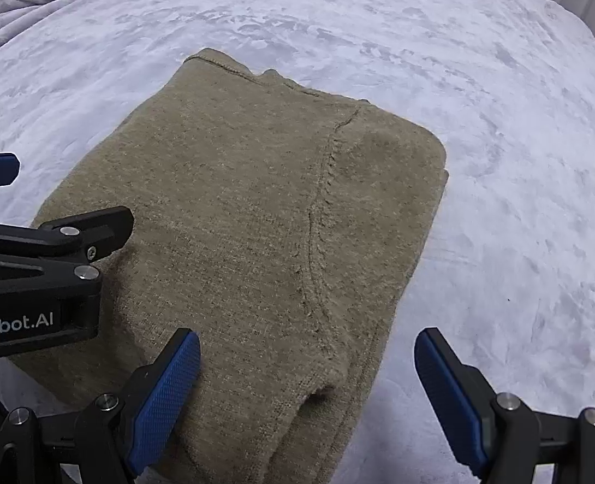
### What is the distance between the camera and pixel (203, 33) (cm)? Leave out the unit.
33.9

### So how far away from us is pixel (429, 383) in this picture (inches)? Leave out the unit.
3.8

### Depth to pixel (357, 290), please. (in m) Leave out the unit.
0.139

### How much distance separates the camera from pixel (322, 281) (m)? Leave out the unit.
0.140

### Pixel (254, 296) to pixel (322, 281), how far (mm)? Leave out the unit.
29

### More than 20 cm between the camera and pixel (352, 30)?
Yes.

